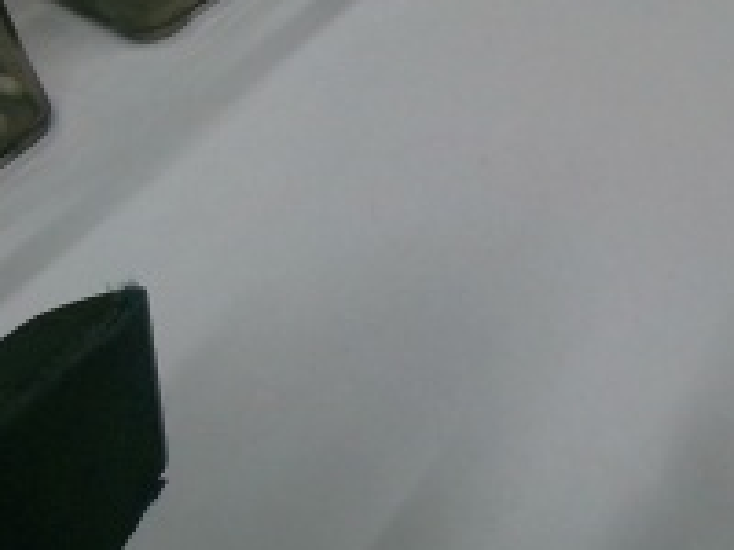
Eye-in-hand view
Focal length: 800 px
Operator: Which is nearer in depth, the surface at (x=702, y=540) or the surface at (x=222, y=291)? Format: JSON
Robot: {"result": "surface at (x=702, y=540)"}
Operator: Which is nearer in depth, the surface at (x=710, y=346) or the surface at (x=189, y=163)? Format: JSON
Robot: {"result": "surface at (x=710, y=346)"}
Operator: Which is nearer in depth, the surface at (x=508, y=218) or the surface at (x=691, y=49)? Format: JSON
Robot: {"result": "surface at (x=508, y=218)"}
